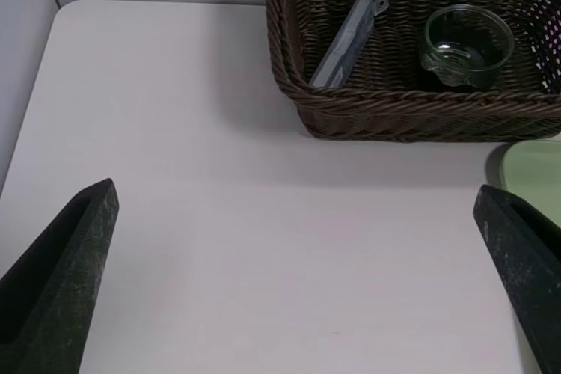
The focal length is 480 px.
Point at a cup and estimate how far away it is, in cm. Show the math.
Position in the image: (469, 38)
Opposite edges: (423, 37), (510, 56)
Size in the image = √((510 − 423)² + (56 − 37)²) = 89 px
Actual size ≈ 7.6 cm
Distance = focal length × actual size / size in the image = 480 × 7.6 / 89 = 41.0 cm
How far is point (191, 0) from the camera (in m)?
0.512
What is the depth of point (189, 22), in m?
0.500
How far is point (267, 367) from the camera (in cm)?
35.0
